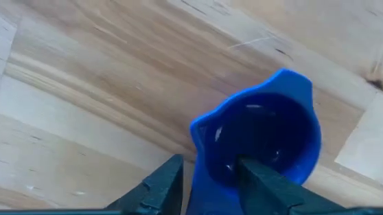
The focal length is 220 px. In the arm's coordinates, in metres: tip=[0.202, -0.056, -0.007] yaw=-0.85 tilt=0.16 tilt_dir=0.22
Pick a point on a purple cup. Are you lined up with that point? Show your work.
Purple cup: pixel (262, 140)
Spot straight below the gripper: (211, 162)
Error right in the picture ≈ 0.026 m
Error up in the picture ≈ 0.009 m
Picture right, in the arm's axes = (cos(yaw), sin(yaw)) = (cos(-0.85), sin(-0.85)) = (0.660, -0.751)
Picture up, in the arm's axes = (-sin(yaw), cos(yaw)) = (0.751, 0.660)
Move = error right · picture right + error up · picture up = 0.026 · (0.660, -0.751) + 0.009 · (0.751, 0.660) = (0.024, -0.014) m
New position = tip + move = (0.202, -0.056) + (0.024, -0.014) = (0.226, -0.070) m
Length of the move = √(0.024² + (-0.014)²) = 0.028 m
Lined up (within 0.02 m)? 0.028 ≥ 0.02, so no
